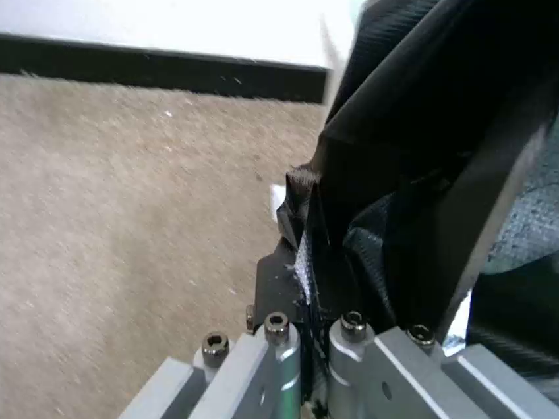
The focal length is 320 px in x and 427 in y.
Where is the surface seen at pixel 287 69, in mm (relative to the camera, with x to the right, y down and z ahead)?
(14, -176, 544)

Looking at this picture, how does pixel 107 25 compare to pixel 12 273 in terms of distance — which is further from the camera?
pixel 107 25

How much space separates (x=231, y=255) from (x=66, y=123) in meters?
0.307

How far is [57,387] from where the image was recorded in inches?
11.97

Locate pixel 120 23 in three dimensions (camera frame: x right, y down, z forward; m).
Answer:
(-0.242, -0.213, 0.488)

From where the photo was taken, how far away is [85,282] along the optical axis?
0.360 meters

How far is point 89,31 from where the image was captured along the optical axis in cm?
49.0

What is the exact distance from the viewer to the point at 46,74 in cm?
51.9

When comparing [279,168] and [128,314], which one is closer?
[128,314]

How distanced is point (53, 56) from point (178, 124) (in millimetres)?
216

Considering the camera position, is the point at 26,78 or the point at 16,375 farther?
the point at 26,78

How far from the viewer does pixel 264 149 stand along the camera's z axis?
50.9 cm

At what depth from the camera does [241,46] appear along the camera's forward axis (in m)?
0.522

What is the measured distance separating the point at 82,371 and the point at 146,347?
62mm

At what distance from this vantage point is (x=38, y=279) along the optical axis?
354 mm

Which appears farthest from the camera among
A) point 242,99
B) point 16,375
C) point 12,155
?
point 242,99

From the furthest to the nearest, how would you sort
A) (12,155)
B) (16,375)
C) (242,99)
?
(242,99), (12,155), (16,375)

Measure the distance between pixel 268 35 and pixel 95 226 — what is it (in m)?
0.332

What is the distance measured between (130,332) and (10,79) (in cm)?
41.5

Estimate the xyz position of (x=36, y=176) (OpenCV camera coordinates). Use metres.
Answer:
(-0.327, -0.033, 0.423)

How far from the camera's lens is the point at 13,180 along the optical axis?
0.416m

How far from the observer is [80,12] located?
475mm

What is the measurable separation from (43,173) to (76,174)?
1.70 inches
